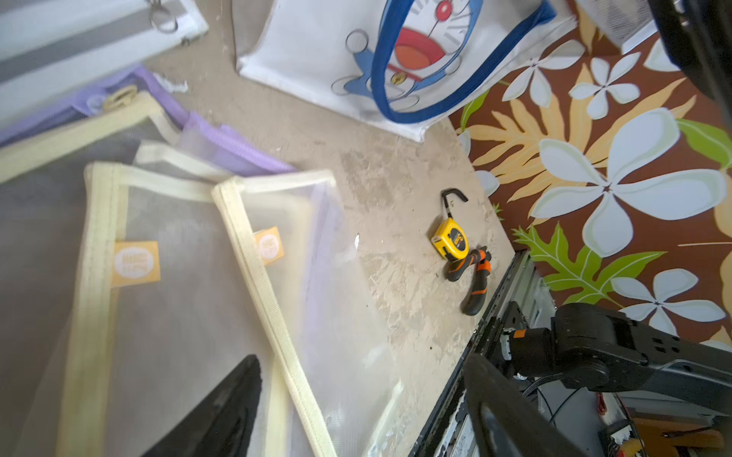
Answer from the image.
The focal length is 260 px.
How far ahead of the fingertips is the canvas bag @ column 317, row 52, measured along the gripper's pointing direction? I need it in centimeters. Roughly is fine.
~25 cm.

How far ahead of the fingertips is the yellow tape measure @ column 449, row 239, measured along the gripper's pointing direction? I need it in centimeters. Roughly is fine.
~26 cm.

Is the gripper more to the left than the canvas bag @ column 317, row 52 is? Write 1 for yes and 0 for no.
0

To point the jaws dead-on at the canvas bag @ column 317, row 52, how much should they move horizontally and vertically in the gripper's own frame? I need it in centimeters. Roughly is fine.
Left by 5 cm and up by 12 cm.

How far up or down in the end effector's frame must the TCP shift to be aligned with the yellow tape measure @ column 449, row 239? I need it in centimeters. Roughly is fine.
Down by 10 cm.

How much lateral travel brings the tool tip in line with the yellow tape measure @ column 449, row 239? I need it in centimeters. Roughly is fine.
Right by 12 cm.

